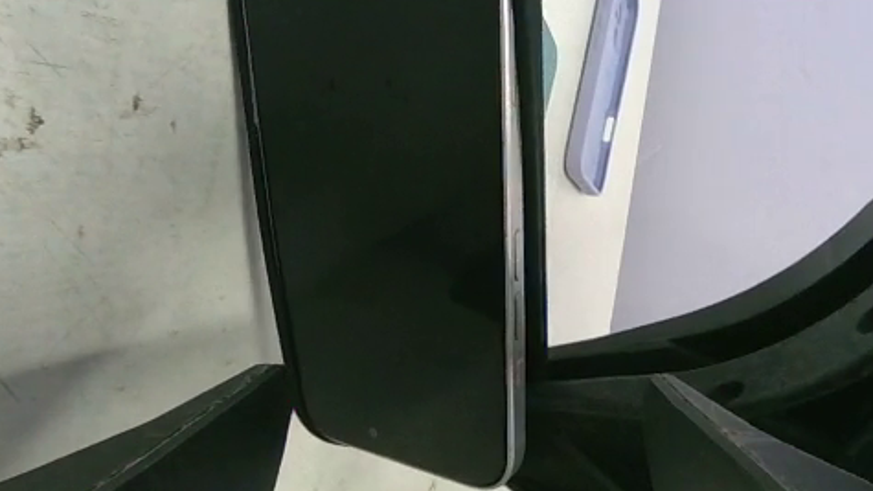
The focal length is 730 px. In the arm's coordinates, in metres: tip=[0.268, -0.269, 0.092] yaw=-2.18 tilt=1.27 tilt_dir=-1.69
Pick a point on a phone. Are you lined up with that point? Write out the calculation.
Phone: at (383, 168)
Spot straight below the gripper: (175, 331)
Offset right in the picture ≈ 0.026 m
Offset up in the picture ≈ 0.039 m
Picture right, in the arm's axes = (cos(yaw), sin(yaw)) = (cos(-2.18), sin(-2.18)) = (-0.572, -0.820)
Picture up, in the arm's axes = (-sin(yaw), cos(yaw)) = (0.820, -0.572)
Move = offset right · picture right + offset up · picture up = 0.026 · (-0.572, -0.820) + 0.039 · (0.820, -0.572) = (0.017, -0.044) m
Goal = tip + move = (0.268, -0.269) + (0.017, -0.044) = (0.285, -0.313) m
Distance to move = √(0.017² + (-0.044)²) = 0.047 m
Lined up (within 0.02 m)? 0.047 ≥ 0.02, so no
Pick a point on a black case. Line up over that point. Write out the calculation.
Black case: at (524, 76)
Spot straight below the gripper: (175, 331)
Offset right in the picture ≈ 0.027 m
Offset up in the picture ≈ 0.059 m
Picture right, in the arm's axes = (cos(yaw), sin(yaw)) = (cos(-2.18), sin(-2.18)) = (-0.572, -0.820)
Picture up, in the arm's axes = (-sin(yaw), cos(yaw)) = (0.820, -0.572)
Move = offset right · picture right + offset up · picture up = 0.027 · (-0.572, -0.820) + 0.059 · (0.820, -0.572) = (0.033, -0.056) m
Goal = tip + move = (0.268, -0.269) + (0.033, -0.056) = (0.301, -0.325) m
Distance to move = √(0.033² + (-0.056)²) = 0.065 m
Lined up already (within 0.02 m)? 0.065 ≥ 0.02, so no
